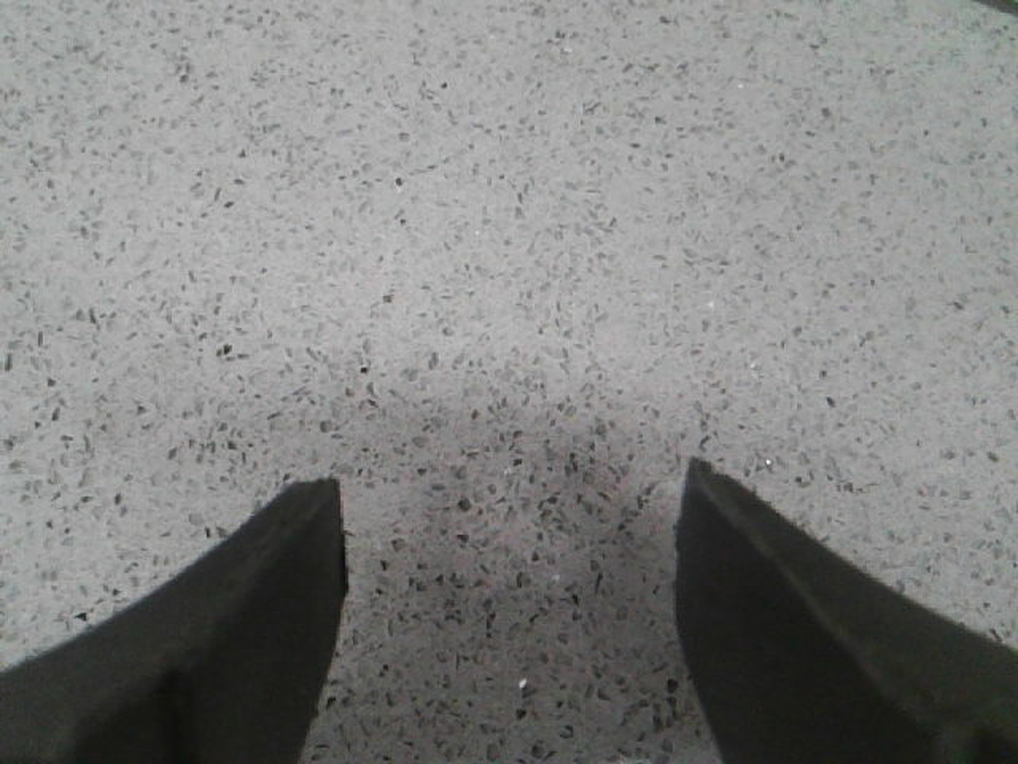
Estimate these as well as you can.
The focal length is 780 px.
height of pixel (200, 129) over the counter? About 0.0 cm
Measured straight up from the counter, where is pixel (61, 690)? About 11.0 cm
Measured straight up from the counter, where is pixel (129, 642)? About 10.3 cm
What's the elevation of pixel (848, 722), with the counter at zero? About 10.6 cm
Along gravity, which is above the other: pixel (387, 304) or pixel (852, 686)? Pixel (852, 686)
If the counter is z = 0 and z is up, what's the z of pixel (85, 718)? About 11.5 cm
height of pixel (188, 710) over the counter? About 10.4 cm
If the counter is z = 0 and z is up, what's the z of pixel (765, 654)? About 9.0 cm
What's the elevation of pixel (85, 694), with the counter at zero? About 11.1 cm
